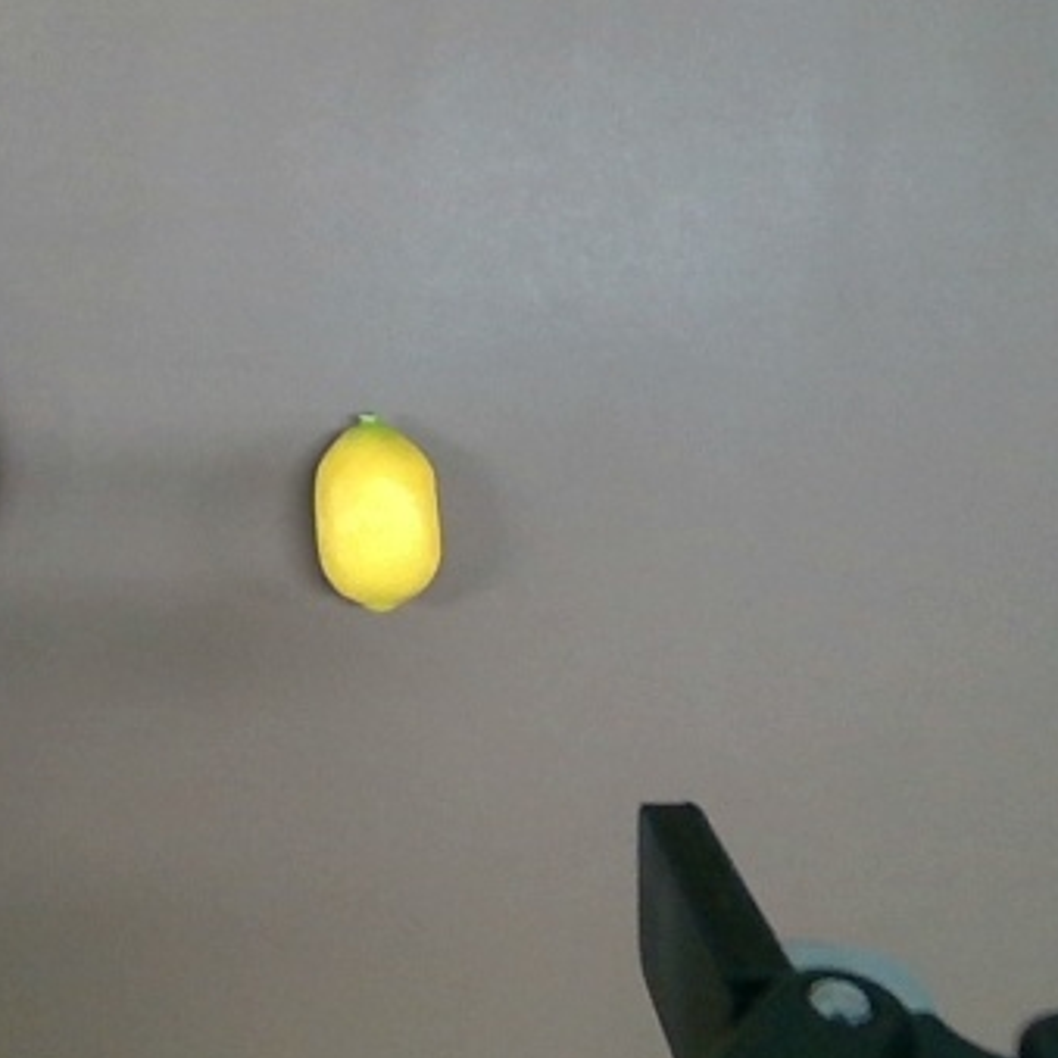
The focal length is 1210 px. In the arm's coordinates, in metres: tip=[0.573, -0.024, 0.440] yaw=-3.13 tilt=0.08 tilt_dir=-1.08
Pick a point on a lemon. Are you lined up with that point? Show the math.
Lemon: pixel (382, 513)
Where the gripper would land: (367, 476)
Gap right in the image ≈ 0.007 m
Gap up in the image ≈ -0.016 m
Image right, in the arm's axes = (cos(yaw), sin(yaw)) = (cos(-3.13), sin(-3.13)) = (-1.000, -0.012)
Image up, in the arm's axes = (-sin(yaw), cos(yaw)) = (0.012, -1.000)
Move = gap right · image right + gap up · image up = 0.007 · (-1.000, -0.012) + (-0.016) · (0.012, -1.000) = (-0.007, 0.016) m
Target = tip + move = (0.573, -0.024) + (-0.007, 0.016) = (0.566, -0.008) m
Distance to move = √((-0.007)² + 0.016²) = 0.017 m
Lined up (within 0.02 m)? 0.017 < 0.02, so yes
